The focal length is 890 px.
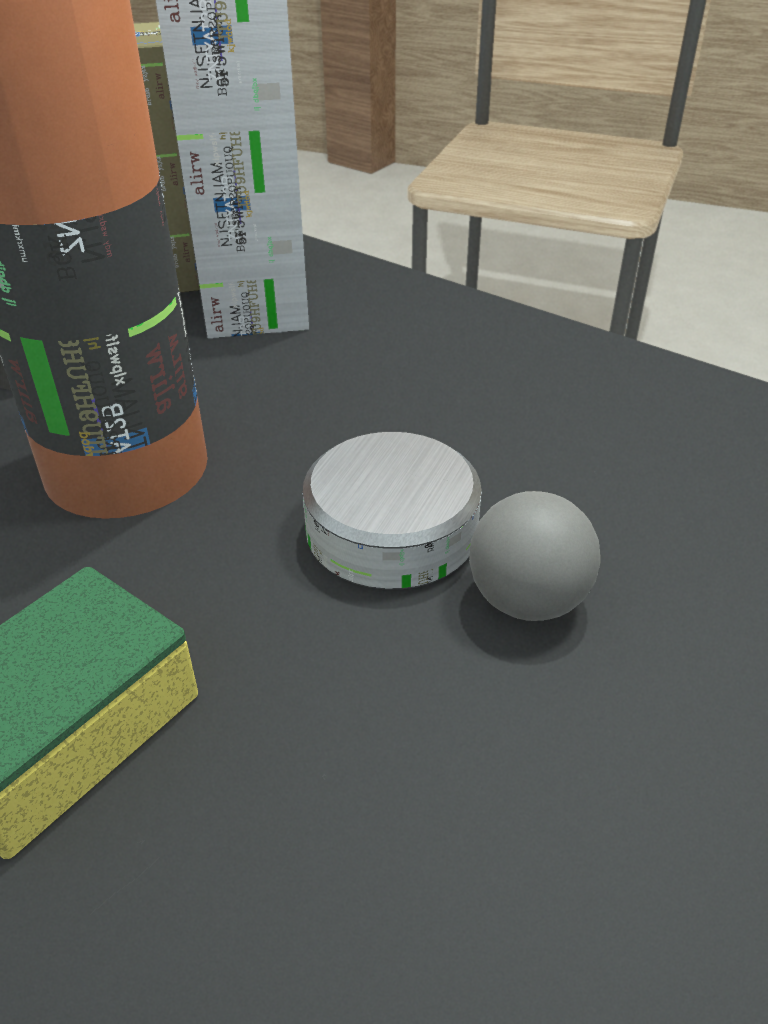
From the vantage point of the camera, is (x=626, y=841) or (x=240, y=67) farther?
(x=240, y=67)

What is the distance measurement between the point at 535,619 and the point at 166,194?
0.39m

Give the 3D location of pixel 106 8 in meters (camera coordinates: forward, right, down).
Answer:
(0.326, -0.102, -0.185)

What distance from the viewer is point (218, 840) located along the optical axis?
320mm

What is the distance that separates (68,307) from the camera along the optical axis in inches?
14.81

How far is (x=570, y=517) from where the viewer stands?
0.37 metres

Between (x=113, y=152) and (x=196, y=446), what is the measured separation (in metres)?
0.16

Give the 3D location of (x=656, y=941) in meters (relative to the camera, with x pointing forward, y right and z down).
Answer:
(0.292, 0.090, 0.141)

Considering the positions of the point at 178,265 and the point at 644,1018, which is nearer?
the point at 644,1018

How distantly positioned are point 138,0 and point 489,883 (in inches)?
129.70

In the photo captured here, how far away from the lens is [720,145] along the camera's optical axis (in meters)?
2.56

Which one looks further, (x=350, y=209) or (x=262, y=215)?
(x=350, y=209)

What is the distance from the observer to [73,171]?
344mm

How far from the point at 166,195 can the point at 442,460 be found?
0.989ft

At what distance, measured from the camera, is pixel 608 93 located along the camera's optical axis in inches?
101.56

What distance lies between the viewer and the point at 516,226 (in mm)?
2555

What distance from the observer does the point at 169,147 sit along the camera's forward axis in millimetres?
573
